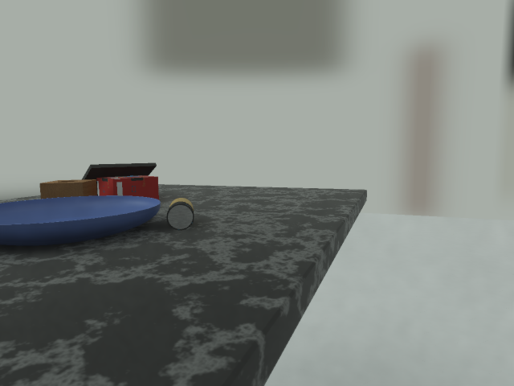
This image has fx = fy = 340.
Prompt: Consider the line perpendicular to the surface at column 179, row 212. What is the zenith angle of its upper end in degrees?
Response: 90

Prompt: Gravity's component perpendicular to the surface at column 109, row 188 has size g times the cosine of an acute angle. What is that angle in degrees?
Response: 90

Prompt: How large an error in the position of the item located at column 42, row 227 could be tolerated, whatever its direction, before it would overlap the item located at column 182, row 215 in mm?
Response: 11

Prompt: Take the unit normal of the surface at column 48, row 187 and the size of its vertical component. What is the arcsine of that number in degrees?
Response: 1

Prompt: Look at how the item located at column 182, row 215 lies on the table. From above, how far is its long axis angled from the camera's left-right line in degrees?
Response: 79

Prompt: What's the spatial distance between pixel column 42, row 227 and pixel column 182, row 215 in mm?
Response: 148

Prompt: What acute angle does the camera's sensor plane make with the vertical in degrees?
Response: 6

